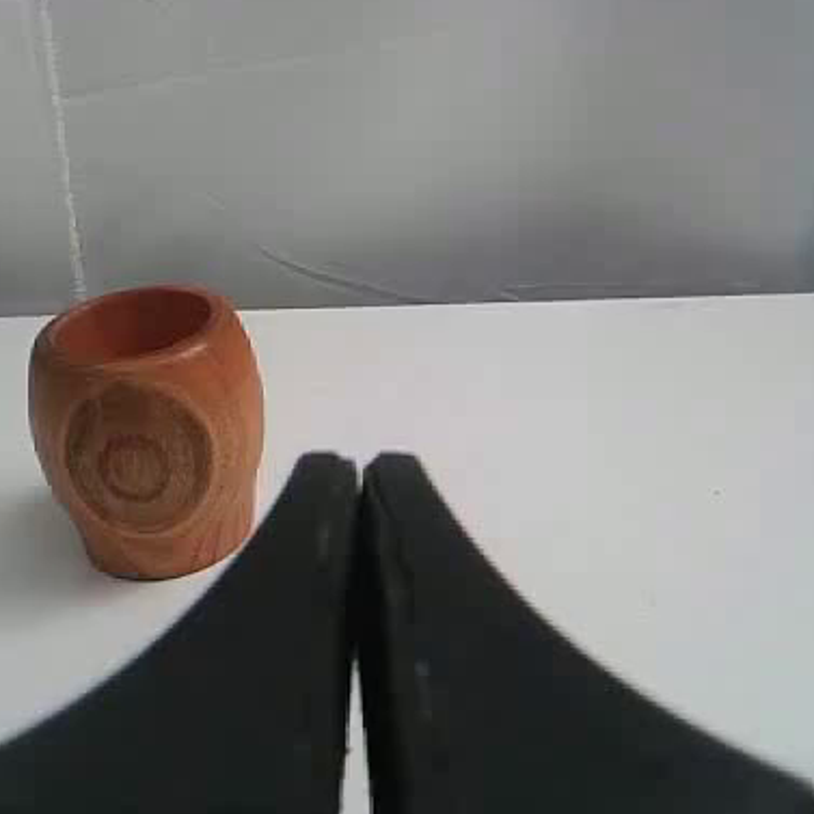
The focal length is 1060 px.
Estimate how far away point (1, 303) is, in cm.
89.2
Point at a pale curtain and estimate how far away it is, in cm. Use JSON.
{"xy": [476, 52], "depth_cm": 77.8}
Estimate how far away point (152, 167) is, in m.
0.841
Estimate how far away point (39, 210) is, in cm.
85.6
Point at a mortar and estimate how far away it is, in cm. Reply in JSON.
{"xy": [145, 430], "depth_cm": 45.0}
